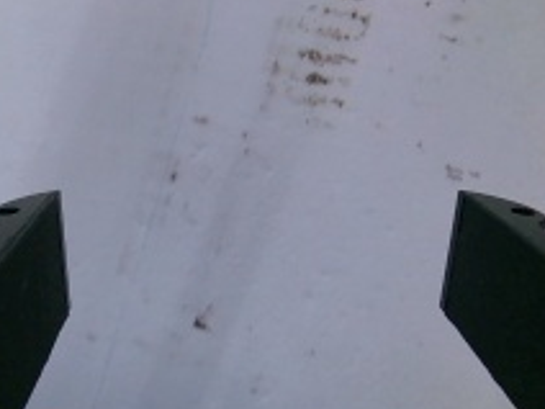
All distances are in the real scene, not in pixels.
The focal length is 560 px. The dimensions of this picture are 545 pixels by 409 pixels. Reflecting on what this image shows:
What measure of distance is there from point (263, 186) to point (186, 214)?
0.135 ft

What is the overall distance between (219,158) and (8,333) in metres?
0.207

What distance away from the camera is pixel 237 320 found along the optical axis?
0.909 feet

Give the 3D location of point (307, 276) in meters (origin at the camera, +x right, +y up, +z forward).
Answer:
(0.016, -0.036, 0.278)

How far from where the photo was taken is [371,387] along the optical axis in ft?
0.905

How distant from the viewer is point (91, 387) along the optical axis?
0.276 m

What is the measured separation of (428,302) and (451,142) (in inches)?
3.05

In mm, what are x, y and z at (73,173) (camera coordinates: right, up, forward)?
(-104, 16, 280)

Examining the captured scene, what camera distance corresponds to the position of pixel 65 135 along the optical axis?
280 mm

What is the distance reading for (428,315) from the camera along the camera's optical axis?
277 millimetres

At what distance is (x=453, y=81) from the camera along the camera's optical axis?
280 mm

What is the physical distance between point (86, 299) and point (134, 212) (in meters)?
0.052

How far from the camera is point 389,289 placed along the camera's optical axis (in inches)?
10.92

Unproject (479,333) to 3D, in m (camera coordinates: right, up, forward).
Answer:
(0.037, -0.023, 0.105)

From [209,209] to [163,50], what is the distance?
85 mm

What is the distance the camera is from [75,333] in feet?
0.910

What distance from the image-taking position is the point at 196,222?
0.914 ft

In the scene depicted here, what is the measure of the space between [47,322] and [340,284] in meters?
0.197
